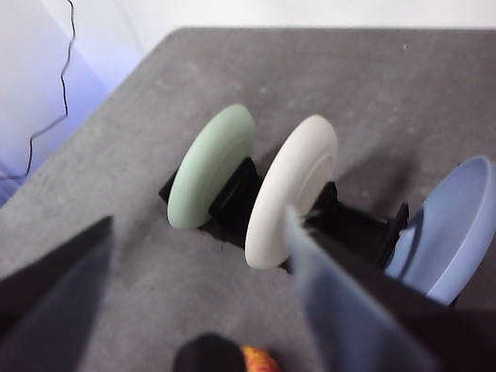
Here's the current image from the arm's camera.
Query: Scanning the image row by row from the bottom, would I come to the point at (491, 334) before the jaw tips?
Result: yes
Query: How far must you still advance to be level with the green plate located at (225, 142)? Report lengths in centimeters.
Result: 38.8
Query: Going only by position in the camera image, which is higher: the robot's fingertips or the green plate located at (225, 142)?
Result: the green plate located at (225, 142)
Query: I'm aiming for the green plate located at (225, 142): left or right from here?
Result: right
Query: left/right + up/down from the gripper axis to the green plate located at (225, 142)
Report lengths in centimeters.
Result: 2.8 right / 11.9 down
